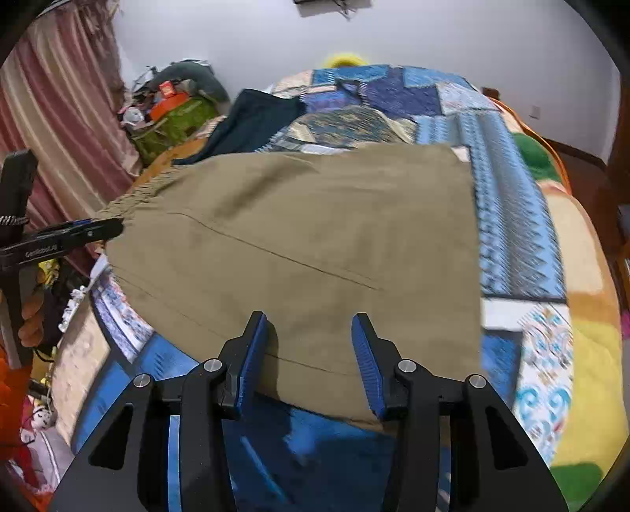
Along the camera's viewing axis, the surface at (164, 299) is 0.14 metres out.
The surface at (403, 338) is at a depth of 0.12 metres.
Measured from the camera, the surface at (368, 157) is 0.28 metres away.
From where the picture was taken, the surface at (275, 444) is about 0.09 metres away.
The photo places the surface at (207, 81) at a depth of 1.24 metres.
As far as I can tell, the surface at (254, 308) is 0.13 metres from the camera.
